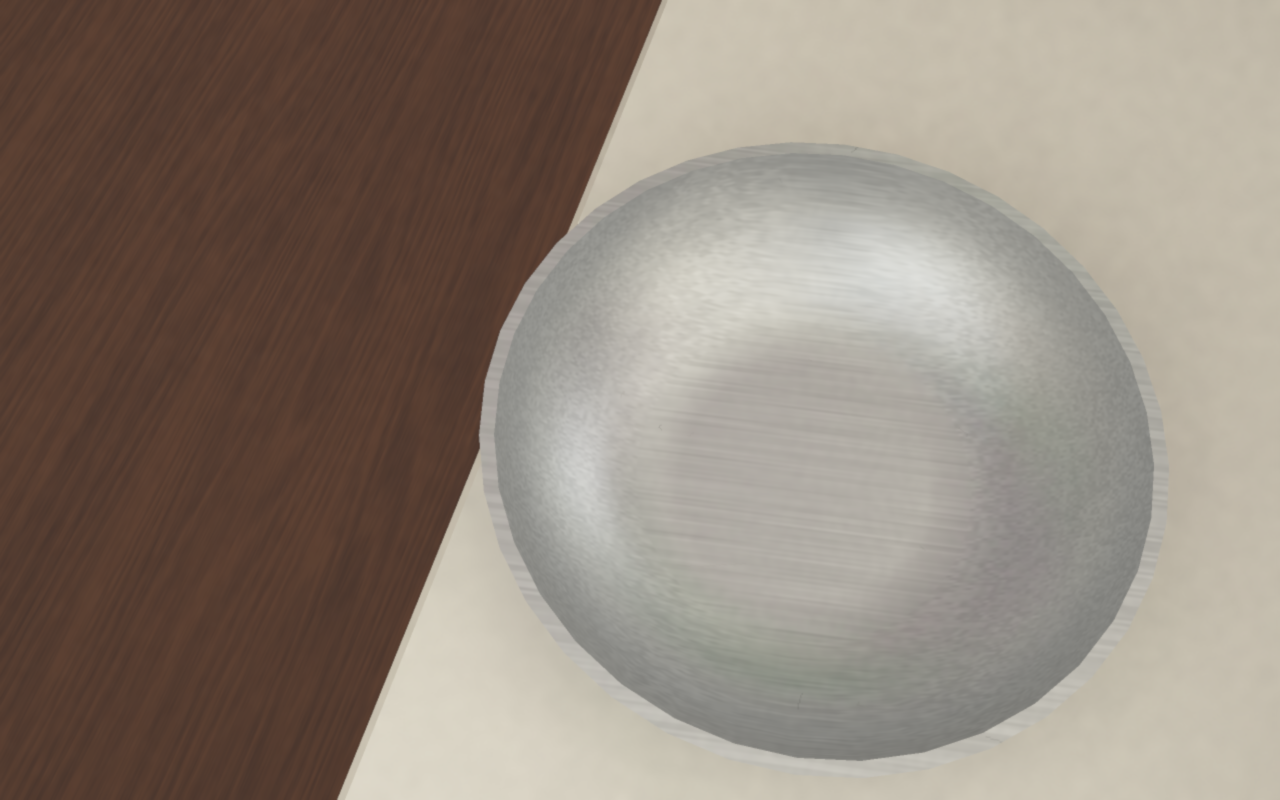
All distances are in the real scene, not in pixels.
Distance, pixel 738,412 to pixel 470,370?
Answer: About 772 millimeters.
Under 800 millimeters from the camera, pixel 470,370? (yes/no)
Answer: no
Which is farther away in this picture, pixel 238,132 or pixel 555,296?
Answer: That's pixel 238,132.
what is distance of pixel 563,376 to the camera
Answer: Close to 273 millimeters.
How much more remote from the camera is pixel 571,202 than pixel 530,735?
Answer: Depth difference is 852 millimeters.
